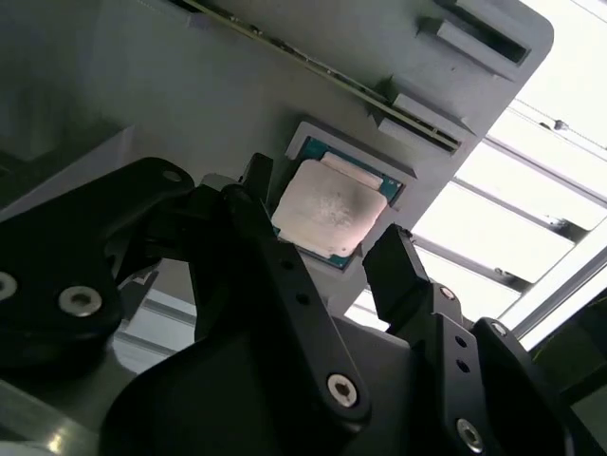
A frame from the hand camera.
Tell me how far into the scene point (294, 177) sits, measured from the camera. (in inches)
Approximately 6.4 inches.

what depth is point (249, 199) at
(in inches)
The depth is 4.5 inches.

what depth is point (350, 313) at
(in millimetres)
The depth is 232 millimetres.

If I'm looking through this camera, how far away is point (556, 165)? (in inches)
About 6.9 inches from the camera.

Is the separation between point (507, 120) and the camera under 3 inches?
No.

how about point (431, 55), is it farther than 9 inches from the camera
No.

